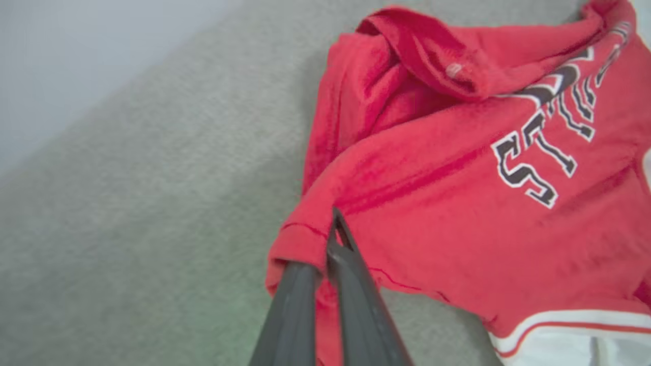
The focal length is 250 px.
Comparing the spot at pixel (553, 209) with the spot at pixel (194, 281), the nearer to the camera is the spot at pixel (194, 281).
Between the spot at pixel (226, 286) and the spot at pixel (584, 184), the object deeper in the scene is the spot at pixel (584, 184).
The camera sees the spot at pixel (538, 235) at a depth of 0.164 m.
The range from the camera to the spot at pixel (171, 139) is 0.162 m.
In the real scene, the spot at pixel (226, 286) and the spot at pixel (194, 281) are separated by 0.019 m, point to point.
